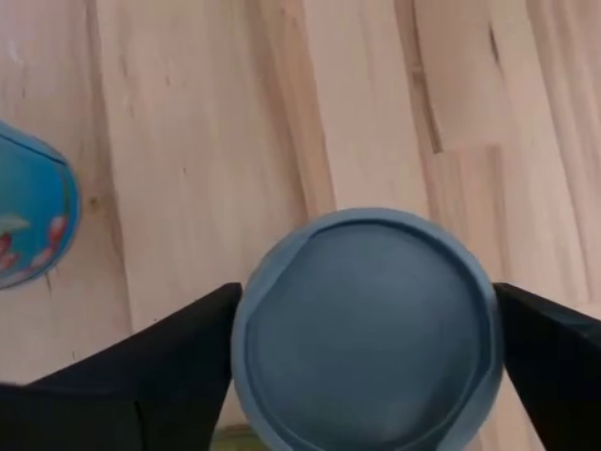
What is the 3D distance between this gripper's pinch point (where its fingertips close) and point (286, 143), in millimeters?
102

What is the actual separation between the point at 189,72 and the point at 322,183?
80 millimetres

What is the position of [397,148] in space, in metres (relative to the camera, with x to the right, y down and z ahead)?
(0.046, -0.036, 0.188)

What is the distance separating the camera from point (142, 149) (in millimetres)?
187

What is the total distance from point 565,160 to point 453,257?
13.5 centimetres

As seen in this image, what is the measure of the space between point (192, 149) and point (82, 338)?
0.09m

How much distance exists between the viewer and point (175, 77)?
0.628 feet

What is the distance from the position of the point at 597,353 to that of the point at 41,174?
0.17m

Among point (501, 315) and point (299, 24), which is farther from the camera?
point (299, 24)

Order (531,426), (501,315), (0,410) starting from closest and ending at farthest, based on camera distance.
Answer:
1. (0,410)
2. (501,315)
3. (531,426)

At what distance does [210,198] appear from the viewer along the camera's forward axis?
0.18 meters

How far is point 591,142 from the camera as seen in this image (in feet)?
0.62

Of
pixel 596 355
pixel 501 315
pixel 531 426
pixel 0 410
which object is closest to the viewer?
pixel 0 410

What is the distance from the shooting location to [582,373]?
6.8cm

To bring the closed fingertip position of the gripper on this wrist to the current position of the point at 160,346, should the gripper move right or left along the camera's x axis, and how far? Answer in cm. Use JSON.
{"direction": "left", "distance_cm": 4.4}

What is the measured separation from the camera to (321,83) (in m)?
0.19

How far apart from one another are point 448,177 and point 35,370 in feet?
0.65

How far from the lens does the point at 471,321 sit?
0.10 meters

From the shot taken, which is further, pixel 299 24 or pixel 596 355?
pixel 299 24

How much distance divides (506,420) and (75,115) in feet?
0.78

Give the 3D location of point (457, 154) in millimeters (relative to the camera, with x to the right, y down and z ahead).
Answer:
(75, -34, 188)

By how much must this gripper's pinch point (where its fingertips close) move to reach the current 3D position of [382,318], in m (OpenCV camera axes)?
(0.000, 0.003, -0.010)

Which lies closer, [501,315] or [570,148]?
[501,315]

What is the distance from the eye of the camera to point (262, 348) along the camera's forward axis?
97 mm

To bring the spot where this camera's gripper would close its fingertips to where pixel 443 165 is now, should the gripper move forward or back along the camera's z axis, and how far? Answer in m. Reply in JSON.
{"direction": "forward", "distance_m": 0.080}

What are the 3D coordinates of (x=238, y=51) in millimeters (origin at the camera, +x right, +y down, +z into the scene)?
(-29, -81, 193)

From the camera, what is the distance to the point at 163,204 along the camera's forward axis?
0.18 m
